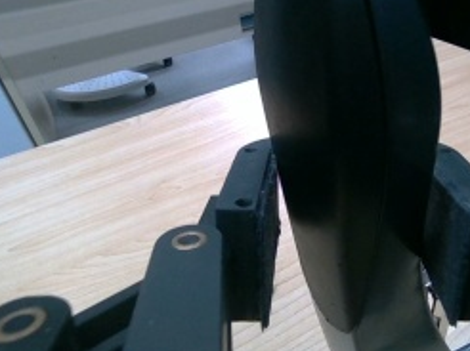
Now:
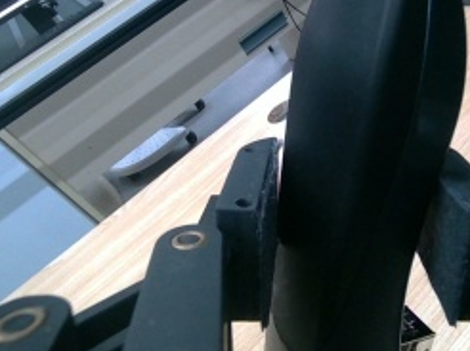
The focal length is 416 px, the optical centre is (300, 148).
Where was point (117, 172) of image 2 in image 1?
[58, 94]
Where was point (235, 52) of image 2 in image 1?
[232, 25]
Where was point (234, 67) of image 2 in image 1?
[219, 40]
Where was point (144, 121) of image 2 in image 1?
[119, 53]
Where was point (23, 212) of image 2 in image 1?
out of view
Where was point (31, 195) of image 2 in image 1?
out of view
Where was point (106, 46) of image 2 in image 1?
out of view
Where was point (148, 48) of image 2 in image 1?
out of view
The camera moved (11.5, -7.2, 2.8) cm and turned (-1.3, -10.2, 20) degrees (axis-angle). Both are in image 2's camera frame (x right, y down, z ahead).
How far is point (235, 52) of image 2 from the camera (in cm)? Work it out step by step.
Same point in image 1: (232, 25)
Lens distortion: small
Without the rotation = (232, 25) rotated by (1.3, 10.2, -20) degrees = (266, 35)
Parallax in x = 266 - 235 = 31 px
Pixels from centre = 266 - 300 = -34 px
Depth = (focal length * move right - pixels from centre * move ahead) / parallax = (416 * 11.5 - (-34) * 2.8) / 31 = (4784 - (-95.2)) / 31 = 4879.2 / 31 = 157.4 cm
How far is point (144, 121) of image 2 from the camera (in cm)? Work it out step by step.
Same point in image 1: (119, 53)
Lens distortion: small
Without the rotation = (119, 53) rotated by (1.3, 10.2, -20) degrees = (178, 101)
Parallax in x = 178 - 144 = 34 px
Pixels from centre = 178 - 300 = -122 px
Depth = (focal length * move right - pixels from centre * move ahead) / parallax = (416 * 11.5 - (-122) * 2.8) / 34 = (4784 - (-341.6)) / 34 = 5125.6 / 34 = 150.8 cm
